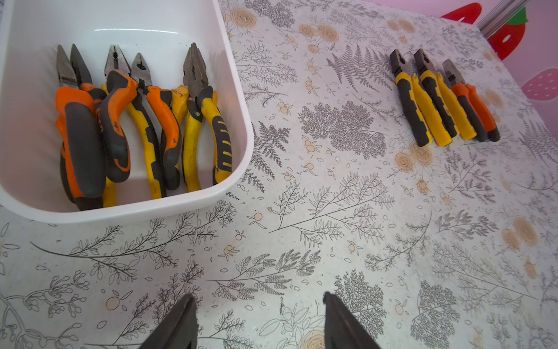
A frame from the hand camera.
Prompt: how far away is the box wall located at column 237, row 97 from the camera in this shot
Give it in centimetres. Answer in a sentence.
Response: In this image, the depth of the box wall located at column 237, row 97 is roughly 17.4 centimetres.

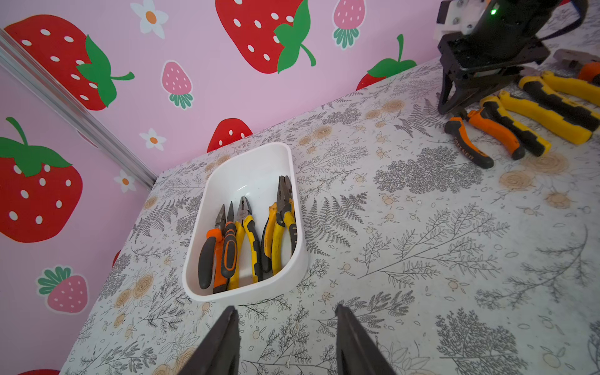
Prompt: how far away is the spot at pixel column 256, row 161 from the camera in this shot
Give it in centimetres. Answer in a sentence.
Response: In this image, the depth of the spot at pixel column 256, row 161 is roughly 38.5 centimetres.

